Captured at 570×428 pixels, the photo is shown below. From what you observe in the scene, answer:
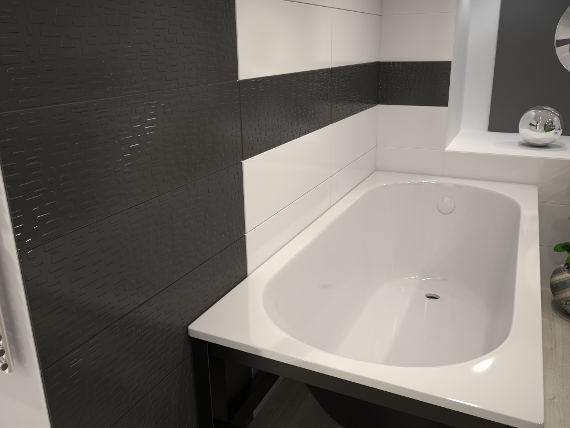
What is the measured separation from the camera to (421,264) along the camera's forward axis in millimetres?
3231

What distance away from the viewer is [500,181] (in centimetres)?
310

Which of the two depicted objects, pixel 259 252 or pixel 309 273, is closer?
pixel 259 252

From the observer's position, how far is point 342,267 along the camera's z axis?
2.58 metres

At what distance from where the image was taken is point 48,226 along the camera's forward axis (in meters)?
1.05

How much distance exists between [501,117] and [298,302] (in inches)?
99.3

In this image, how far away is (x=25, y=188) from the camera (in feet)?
3.26

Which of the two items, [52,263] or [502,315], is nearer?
[52,263]

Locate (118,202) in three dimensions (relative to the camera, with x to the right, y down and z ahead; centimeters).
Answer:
(-42, 1, 123)

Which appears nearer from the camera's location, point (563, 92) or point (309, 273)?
point (309, 273)

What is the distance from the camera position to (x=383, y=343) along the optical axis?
8.32ft

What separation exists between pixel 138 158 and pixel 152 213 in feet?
0.53

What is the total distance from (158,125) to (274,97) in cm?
70

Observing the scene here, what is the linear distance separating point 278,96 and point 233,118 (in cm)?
35

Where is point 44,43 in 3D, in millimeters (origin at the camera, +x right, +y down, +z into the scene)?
(-486, -310, 995)

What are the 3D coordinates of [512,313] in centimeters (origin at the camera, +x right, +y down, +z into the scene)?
(74, 38, 161)

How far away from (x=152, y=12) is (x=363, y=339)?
1.94 metres

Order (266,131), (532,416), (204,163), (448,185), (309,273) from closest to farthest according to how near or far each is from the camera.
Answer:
(532,416)
(204,163)
(266,131)
(309,273)
(448,185)

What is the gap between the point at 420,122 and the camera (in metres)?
3.21

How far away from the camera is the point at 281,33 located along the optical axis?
1927 millimetres

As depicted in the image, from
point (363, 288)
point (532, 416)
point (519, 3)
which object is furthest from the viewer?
point (519, 3)

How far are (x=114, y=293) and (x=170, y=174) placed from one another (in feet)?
1.17

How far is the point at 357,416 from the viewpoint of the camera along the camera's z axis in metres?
1.68
